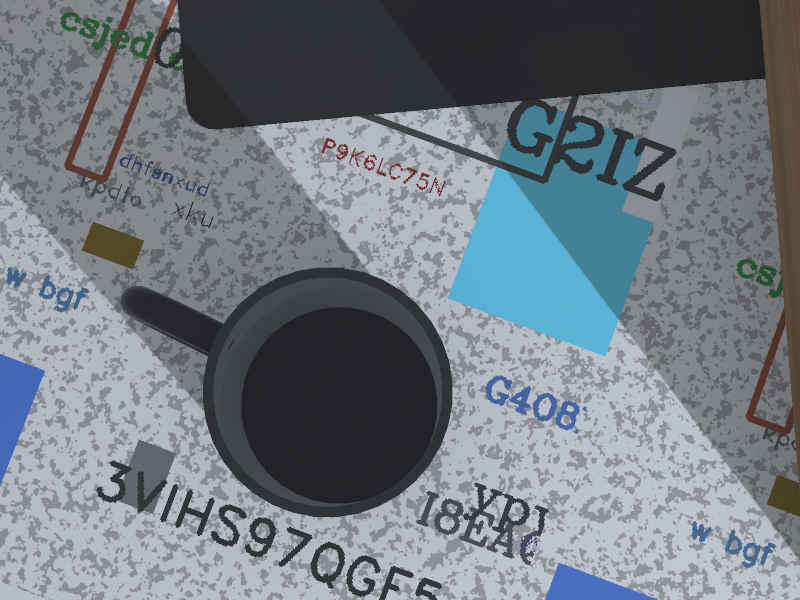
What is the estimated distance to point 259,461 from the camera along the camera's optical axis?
2.013 ft

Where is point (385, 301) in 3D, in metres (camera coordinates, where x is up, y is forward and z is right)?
(0.000, 0.555, -0.004)

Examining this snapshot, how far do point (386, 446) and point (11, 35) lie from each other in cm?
19.0

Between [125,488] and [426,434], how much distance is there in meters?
0.10

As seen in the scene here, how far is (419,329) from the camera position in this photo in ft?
1.80

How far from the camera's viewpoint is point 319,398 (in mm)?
615

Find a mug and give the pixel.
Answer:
(317,387)

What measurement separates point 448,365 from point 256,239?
122 mm

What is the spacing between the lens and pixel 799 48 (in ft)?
1.89

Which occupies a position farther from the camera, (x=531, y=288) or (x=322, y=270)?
(x=531, y=288)

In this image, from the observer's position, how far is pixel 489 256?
0.62m

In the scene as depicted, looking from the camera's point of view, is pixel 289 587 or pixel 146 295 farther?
pixel 289 587

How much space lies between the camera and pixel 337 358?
617mm

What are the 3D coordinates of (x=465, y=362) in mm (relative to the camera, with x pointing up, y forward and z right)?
(-21, 620, 22)

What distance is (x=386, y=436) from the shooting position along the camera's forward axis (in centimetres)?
61.4

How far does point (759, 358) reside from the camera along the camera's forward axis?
24.42 inches
